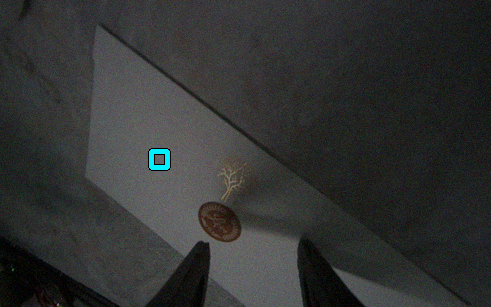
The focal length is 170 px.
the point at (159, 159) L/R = left
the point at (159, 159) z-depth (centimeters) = 10.8
